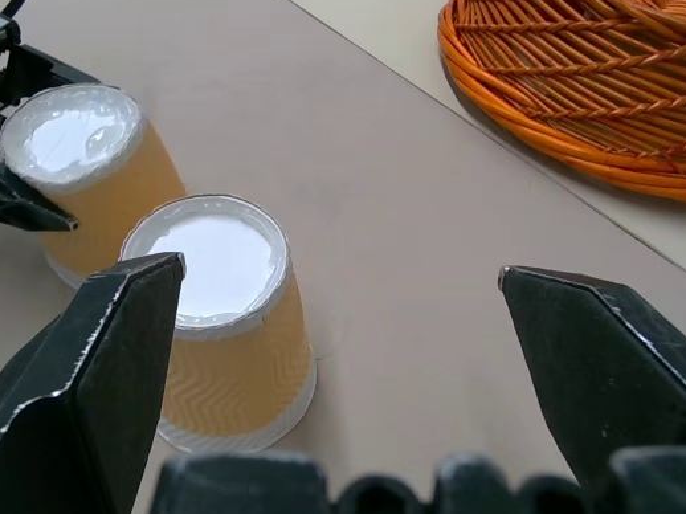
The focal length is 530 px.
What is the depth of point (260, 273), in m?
0.166
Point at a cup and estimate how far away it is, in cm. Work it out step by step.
Position in the image: (84, 143)
Edge pixels: (46, 196), (157, 134)
Size in pixels = sqrt((157 - 46)**2 + (196 - 134)**2) = 127 px
True size ~ 4.8 cm
Distance from the camera = focal length * true size / size in pixels = 530 * 4.8 / 127 = 20.0 cm
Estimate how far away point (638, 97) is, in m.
0.281
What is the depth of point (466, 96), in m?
0.360
